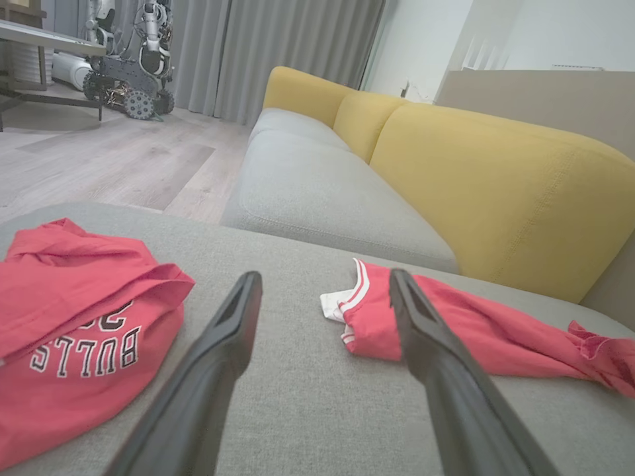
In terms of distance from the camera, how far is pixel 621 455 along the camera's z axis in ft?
0.912

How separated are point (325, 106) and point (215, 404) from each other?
2891 mm

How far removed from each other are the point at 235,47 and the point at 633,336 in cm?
365.5

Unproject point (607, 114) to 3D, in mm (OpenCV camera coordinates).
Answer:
(808, -347, 870)

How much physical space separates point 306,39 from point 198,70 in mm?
1118

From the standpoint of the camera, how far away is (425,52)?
208.0cm

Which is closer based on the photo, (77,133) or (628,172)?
(628,172)

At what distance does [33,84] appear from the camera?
2381mm

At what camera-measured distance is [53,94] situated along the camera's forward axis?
7.980 ft

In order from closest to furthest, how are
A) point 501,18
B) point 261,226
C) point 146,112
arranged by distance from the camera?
point 261,226
point 501,18
point 146,112

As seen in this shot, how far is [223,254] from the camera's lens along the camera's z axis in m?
0.405

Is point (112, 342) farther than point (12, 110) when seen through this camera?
No

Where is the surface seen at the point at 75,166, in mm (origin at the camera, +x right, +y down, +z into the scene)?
(-1050, -312, 1404)

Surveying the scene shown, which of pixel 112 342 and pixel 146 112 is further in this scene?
pixel 146 112

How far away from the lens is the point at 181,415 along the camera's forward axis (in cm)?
6.0

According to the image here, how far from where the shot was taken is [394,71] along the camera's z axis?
8.384 ft

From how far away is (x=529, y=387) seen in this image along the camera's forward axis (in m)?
0.325

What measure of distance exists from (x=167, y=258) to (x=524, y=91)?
1.387 metres

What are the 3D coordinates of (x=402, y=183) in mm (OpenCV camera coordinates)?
(336, -214, 1282)

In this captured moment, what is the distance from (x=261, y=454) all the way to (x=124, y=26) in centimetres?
390.5

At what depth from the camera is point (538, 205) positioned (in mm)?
680

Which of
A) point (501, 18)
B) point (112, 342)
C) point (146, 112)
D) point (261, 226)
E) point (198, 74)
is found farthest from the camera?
point (198, 74)

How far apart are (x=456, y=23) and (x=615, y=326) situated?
1.795 meters
